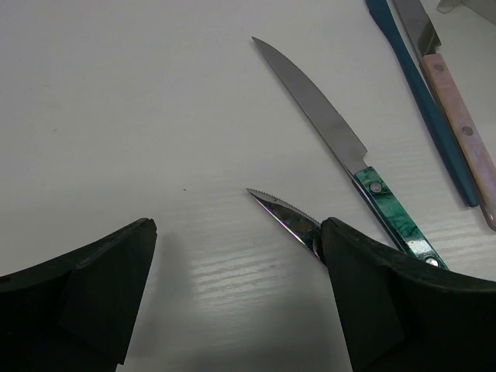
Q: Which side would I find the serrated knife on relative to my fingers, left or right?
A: right
